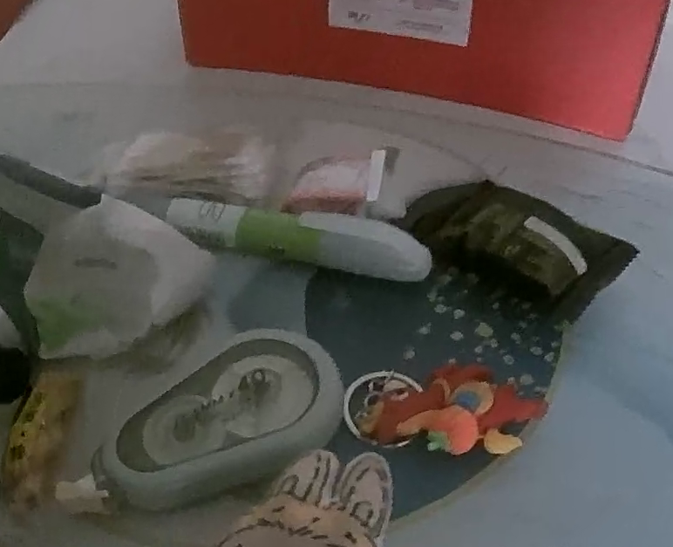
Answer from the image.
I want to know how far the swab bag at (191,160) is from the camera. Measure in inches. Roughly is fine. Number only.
11
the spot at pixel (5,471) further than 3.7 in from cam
Yes.
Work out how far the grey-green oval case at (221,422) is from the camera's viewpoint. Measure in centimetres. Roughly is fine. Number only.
20
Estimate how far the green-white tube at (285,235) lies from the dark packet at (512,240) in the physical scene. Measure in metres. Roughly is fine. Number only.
0.09
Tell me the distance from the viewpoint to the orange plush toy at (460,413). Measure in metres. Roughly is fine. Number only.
0.20
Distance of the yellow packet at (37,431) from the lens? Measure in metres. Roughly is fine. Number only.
0.19
